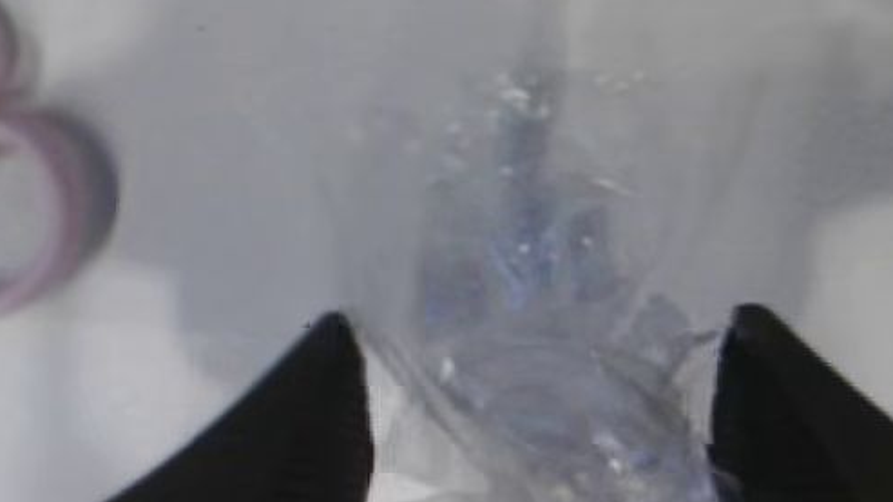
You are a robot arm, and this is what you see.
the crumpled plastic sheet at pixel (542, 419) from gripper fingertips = 16 mm
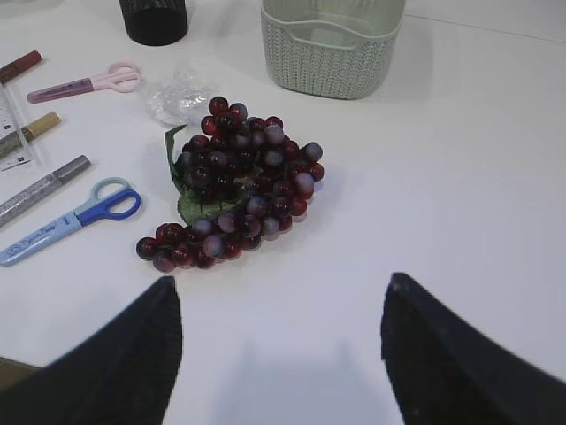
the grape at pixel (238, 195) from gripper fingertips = 282 mm
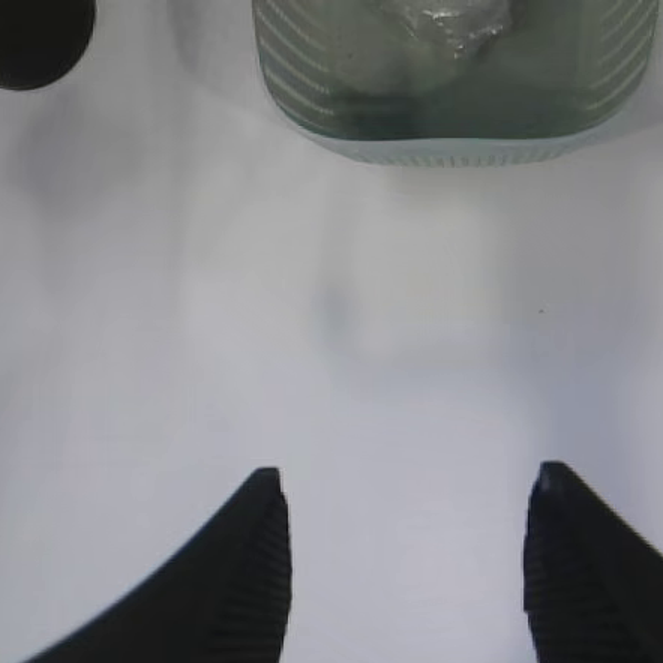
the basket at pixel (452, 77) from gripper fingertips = 285 mm
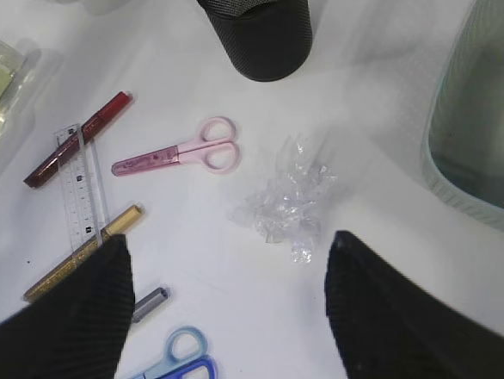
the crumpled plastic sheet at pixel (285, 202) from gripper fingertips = 237 mm
